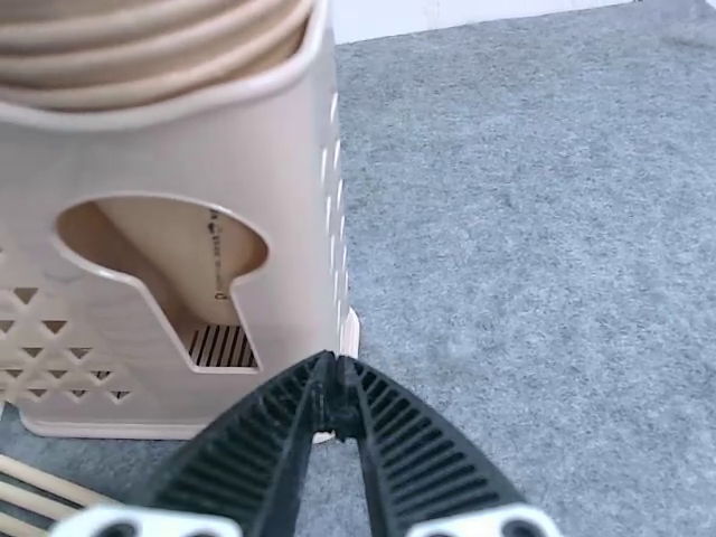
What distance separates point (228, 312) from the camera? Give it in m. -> Around 0.151 metres.
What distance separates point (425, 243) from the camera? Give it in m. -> Around 0.276 metres.
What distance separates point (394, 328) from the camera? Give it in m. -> Around 0.239 metres.
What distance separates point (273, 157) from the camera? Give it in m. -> Around 0.099 metres.
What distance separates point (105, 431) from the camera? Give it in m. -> Around 0.205 metres.
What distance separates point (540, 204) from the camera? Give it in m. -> Around 0.295 metres.
